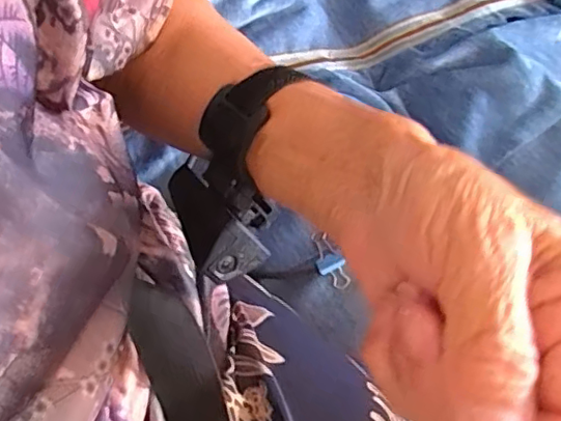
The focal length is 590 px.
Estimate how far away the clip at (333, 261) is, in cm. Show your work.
Edge pixels: (320, 234), (339, 289)
True size ~ 4.2 cm
Size in pixels = sqrt((339 - 320)**2 + (289 - 234)**2) = 58 px
Distance from the camera = focal length * true size / size in pixels = 590 * 4.2 / 58 = 42.7 cm
